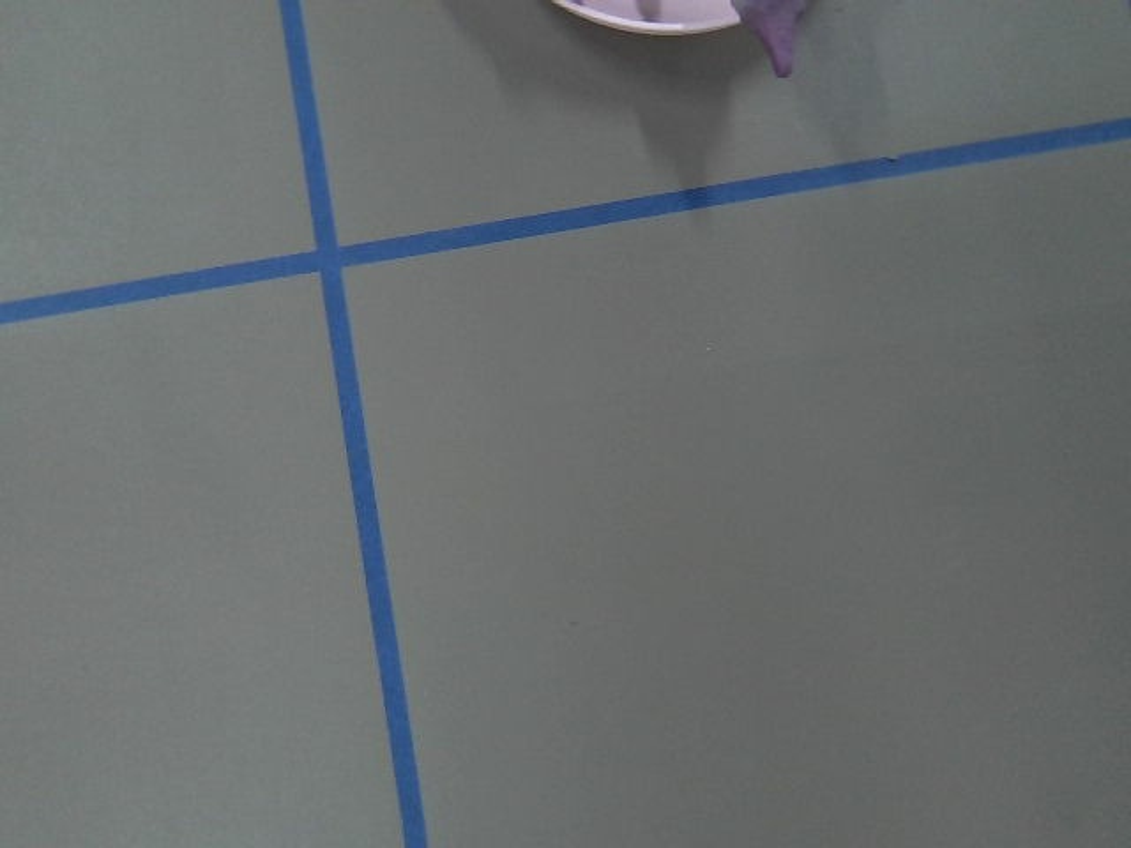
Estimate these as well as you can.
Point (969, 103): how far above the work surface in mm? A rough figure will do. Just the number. 0
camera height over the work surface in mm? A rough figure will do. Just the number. 377
